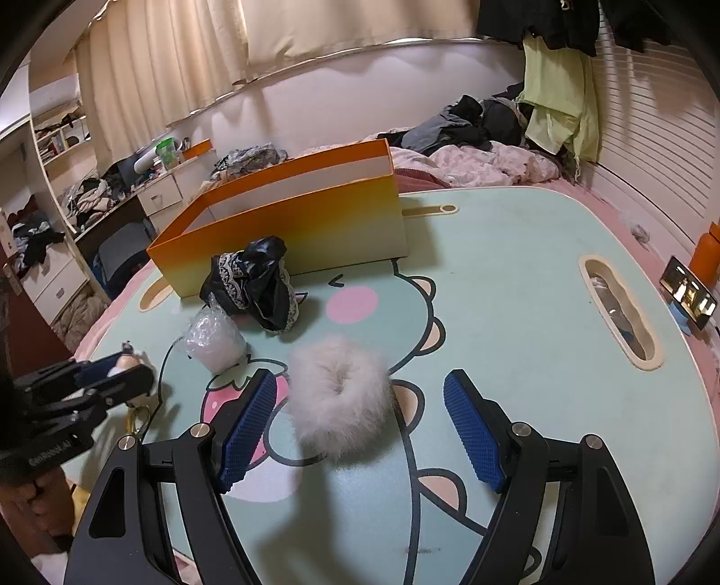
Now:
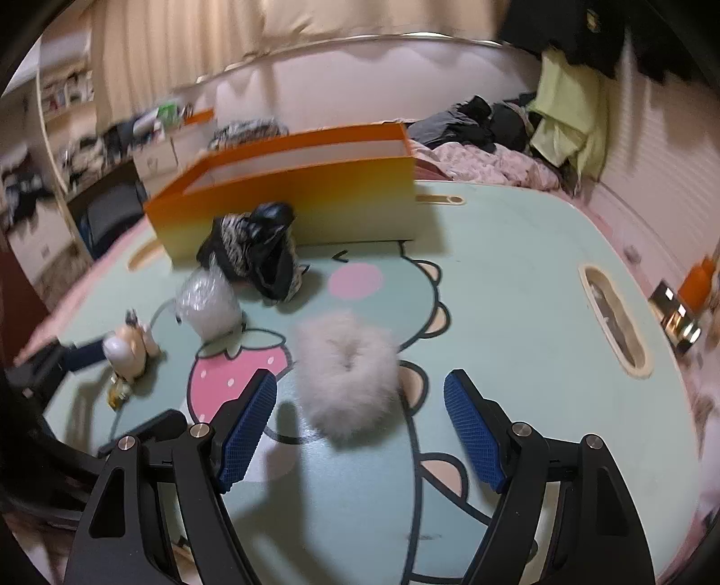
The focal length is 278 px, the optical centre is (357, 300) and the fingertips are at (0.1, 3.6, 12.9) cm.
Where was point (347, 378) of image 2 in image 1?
[335, 402]
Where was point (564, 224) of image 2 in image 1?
[561, 217]
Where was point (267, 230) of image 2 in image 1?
[261, 265]
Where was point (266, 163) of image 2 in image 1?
[261, 194]
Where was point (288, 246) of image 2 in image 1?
[283, 278]
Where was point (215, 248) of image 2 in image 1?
[214, 286]
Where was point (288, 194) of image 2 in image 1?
[281, 225]
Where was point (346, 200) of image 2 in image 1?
[335, 226]
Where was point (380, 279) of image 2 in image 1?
[375, 300]
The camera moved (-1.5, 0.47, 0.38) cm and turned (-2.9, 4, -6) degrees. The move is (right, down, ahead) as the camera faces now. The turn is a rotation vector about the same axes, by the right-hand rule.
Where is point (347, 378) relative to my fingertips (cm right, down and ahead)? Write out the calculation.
Match in image 1: (335, 402)
Lens distortion: small
With the camera's turn undone = (335, 402) rotated by (2.9, -4, 6) degrees = (306, 383)
Disparity in x = 306 - 347 = -41 px
Pixels from centre = 306 - 357 = -51 px
Depth = (focal length * move right - pixels from centre * move ahead) / disparity = (278 * (-1.5) - (-51) * 0.38) / (-41) = (-417 - (-19.38)) / (-41) = -397.62 / (-41) = 9.7 cm
Right of the camera = (x - centre x) * depth / focal length = (347 - 357) * 9.7 / 278 = -0.3 cm
Down from the camera = (y - centre y) * depth / focal length = (378 - 300) * 9.7 / 278 = 2.7 cm
From the fingertips = (right, down, depth) - fingertips = (-0.3, 2.7, 9.7) - (0.1, 3.6, 12.9) = (-0.4, -0.9, -3.2) cm
Between the fingers? maybe
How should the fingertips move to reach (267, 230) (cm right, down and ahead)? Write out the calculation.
Match in image 1: (261, 265)
Lens distortion: small
With the camera's turn undone = (261, 265) rotated by (2.9, -4, 6) degrees = (243, 238)
Disparity in x = 243 - 267 = -24 px
Pixels from centre = 243 - 357 = -114 px
Depth = (focal length * move right - pixels from centre * move ahead) / disparity = (278 * (-1.5) - (-114) * 0.38) / (-24) = (-417 - (-43.32)) / (-24) = -373.68 / (-24) = 15.6 cm
Right of the camera ≈ -5.4 cm
Down from the camera ≈ -4.2 cm
From the fingertips = (right, down, depth) - fingertips = (-5.4, -4.2, 15.6) - (0.1, 3.6, 12.9) = (-5.5, -7.8, 2.7) cm
Between the fingers? no
